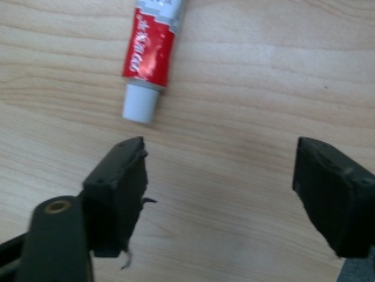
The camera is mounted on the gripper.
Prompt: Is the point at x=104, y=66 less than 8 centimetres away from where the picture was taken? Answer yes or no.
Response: No

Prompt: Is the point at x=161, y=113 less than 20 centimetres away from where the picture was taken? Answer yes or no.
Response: Yes

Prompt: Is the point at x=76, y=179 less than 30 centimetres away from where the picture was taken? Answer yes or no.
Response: Yes

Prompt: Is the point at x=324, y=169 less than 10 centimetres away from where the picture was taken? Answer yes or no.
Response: Yes

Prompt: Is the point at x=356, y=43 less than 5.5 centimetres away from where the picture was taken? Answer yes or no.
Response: No

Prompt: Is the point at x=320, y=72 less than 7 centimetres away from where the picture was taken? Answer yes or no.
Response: No

